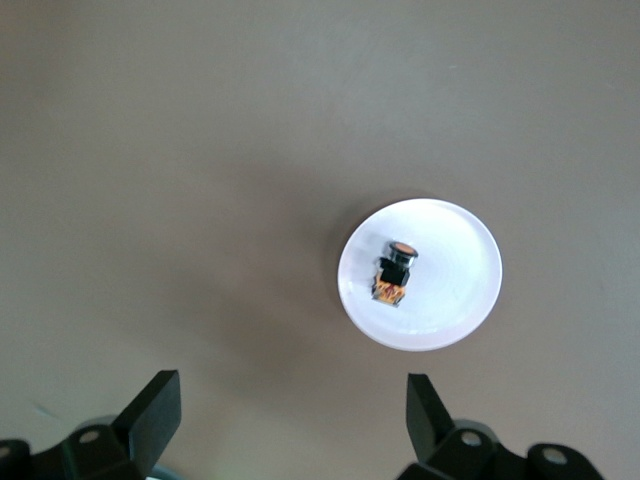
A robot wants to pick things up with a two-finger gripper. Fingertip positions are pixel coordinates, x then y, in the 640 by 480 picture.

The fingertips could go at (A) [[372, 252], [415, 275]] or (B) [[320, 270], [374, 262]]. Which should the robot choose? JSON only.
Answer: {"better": "A", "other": "finger_hits_object"}

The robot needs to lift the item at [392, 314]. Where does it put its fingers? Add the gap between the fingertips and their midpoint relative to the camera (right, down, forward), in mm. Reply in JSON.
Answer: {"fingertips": [[337, 306], [403, 301]], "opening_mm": 78, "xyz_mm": [58, 74, 464]}

